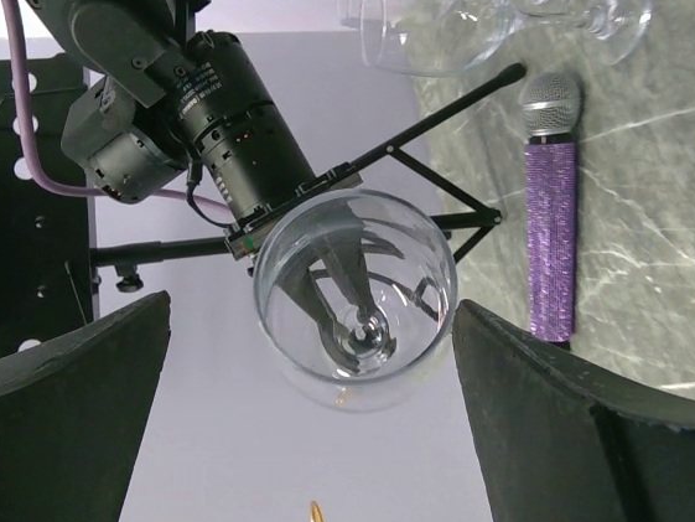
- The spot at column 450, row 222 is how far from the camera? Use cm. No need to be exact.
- 55 cm from the camera.
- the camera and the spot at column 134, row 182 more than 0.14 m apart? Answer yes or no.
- yes
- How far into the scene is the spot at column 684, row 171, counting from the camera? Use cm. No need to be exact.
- Around 34 cm.
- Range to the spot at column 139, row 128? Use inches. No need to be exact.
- I'd estimate 11 in.
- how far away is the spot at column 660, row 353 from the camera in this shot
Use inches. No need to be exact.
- 15 in.
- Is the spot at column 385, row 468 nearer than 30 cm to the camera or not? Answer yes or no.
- no
